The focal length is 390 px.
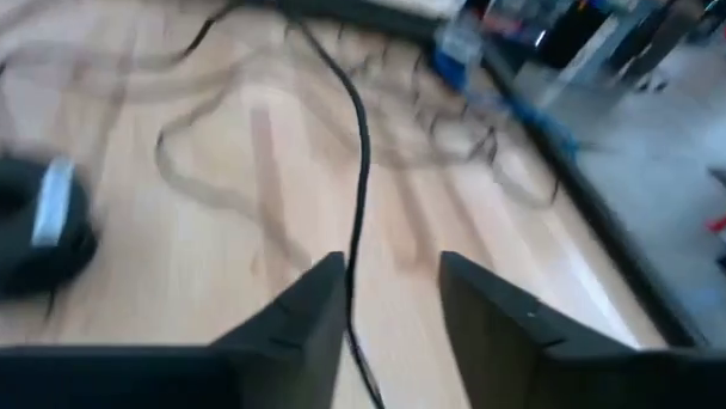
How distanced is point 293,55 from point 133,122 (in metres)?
0.174

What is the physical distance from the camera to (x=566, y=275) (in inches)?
12.76

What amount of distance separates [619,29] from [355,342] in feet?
11.282

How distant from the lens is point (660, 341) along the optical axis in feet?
1.032

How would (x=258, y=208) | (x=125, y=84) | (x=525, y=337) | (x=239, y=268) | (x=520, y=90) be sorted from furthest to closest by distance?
(x=520, y=90) → (x=125, y=84) → (x=258, y=208) → (x=239, y=268) → (x=525, y=337)

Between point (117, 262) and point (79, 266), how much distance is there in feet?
0.055

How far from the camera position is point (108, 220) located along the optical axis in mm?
211

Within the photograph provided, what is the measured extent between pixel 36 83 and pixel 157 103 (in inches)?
2.83

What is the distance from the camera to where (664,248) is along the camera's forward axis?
2.000 metres

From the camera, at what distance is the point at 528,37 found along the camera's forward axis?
7.071ft

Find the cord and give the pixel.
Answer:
[350, 261]

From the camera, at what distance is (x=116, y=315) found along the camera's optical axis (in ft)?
0.603

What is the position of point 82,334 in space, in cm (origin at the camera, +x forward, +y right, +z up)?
(17.4, -12.8, -5.9)

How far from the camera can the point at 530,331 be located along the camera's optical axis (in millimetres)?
62

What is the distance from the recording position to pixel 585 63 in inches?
118.01

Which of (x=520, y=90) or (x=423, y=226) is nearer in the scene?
(x=423, y=226)

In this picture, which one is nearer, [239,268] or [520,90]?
[239,268]

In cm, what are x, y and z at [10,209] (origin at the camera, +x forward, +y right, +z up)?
(16.7, -15.6, -0.2)
